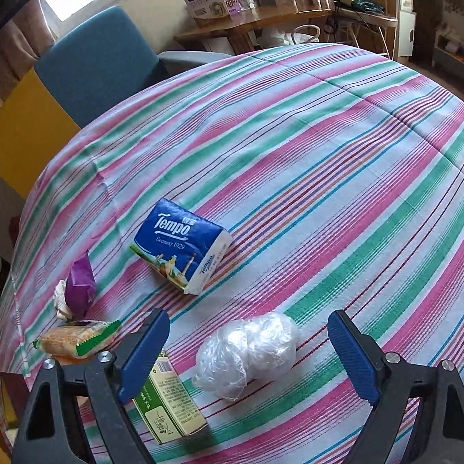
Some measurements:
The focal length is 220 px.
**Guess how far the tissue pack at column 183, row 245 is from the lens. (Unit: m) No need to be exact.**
0.15

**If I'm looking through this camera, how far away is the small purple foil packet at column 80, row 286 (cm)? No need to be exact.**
16

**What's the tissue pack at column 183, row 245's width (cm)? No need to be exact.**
5

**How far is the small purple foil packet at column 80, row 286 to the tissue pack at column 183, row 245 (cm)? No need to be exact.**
12

